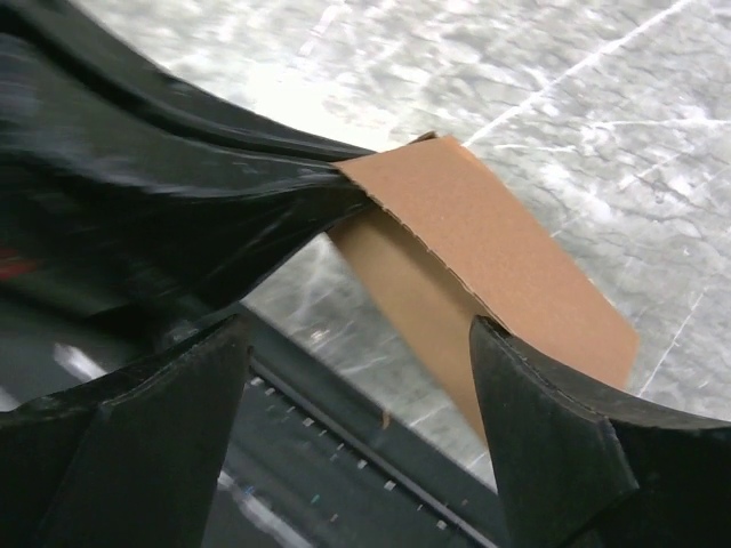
In this image, the depth of pixel (306, 249) is roughly 0.28 m.
Of pixel (47, 224) and pixel (577, 122), the one with the larger depth is pixel (577, 122).
The camera sees pixel (223, 53) at a depth of 0.30 m.
From the lens, pixel (442, 497) is about 0.27 m away.
Looking through the camera, pixel (247, 272) is about 0.16 m away.
The camera depth at pixel (415, 522) is 0.27 m.
Straight-line distance, pixel (223, 53) to pixel (247, 272): 0.21 m.
